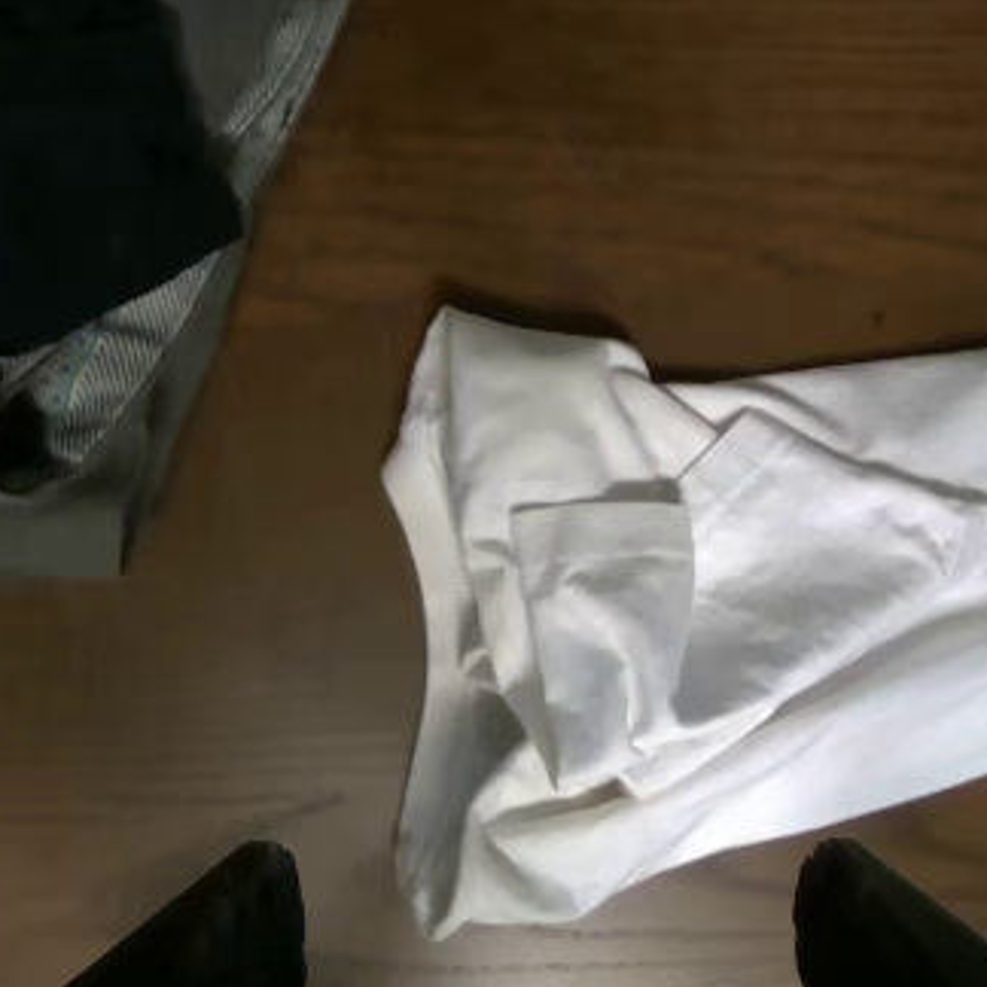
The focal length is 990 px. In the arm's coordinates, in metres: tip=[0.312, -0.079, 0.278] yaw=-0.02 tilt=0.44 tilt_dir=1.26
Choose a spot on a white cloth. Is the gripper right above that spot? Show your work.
White cloth: pixel (820, 586)
Spot straight below the gripper: (447, 601)
Error right in the picture ~ 0.136 m
Error up in the picture ~ 0.009 m
Picture right, in the arm's axes = (cos(yaw), sin(yaw)) = (cos(-0.02), sin(-0.02)) = (1.000, -0.020)
Picture up, in the arm's axes = (-sin(yaw), cos(yaw)) = (0.020, 1.000)
Move = error right * picture right + error up * picture up = 0.136 * (1.000, -0.020) + 0.009 * (0.020, 1.000) = (0.136, 0.006) m
Goal = tip + move = (0.312, -0.079) + (0.136, 0.006) = (0.448, -0.073) m
Distance to move = sqrt(0.136**2 + 0.006**2) = 0.136 m
Lined up (within 0.02 m)? 0.136 >= 0.02, so no
